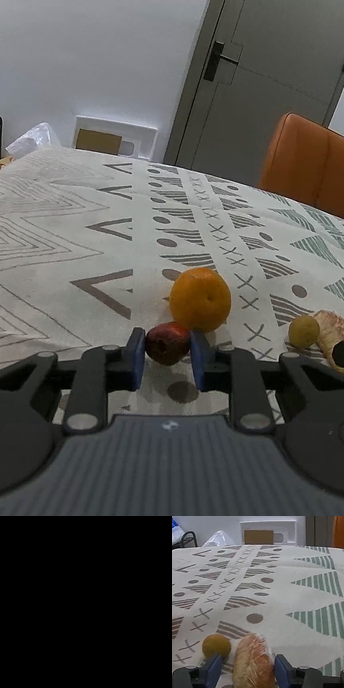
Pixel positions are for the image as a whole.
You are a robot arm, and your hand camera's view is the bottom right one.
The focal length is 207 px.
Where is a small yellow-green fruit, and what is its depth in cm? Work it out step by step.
Pixel: (216, 645)
Edge pixels: (201, 646), (231, 645)
Span in the image = √((231 − 201)² + (646 − 645)²) = 30 px
Physical span ≈ 2.8 cm
Distance from the camera = focal length × physical span ÷ span in the image = 207 × 2.8 ÷ 30 = 19.3 cm
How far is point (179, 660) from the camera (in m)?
0.20
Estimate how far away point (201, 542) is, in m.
1.85
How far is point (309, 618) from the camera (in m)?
0.23
